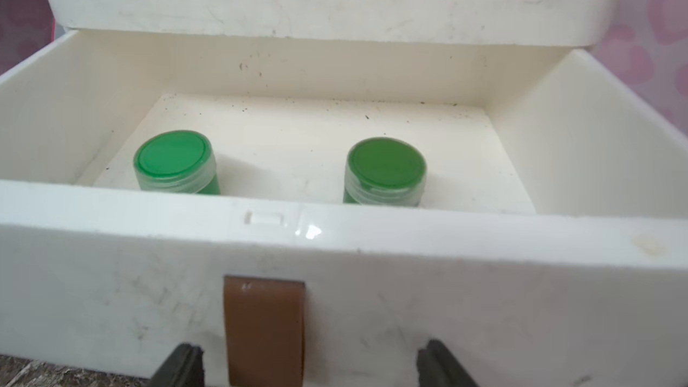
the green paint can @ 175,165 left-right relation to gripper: Left
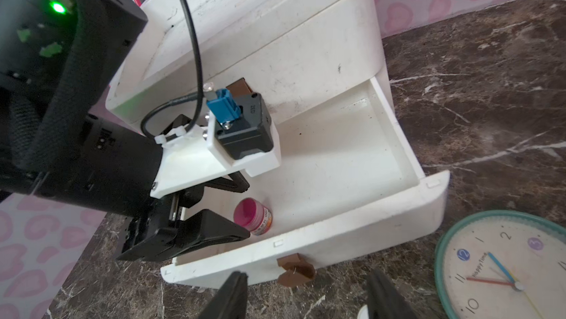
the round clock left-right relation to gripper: Right
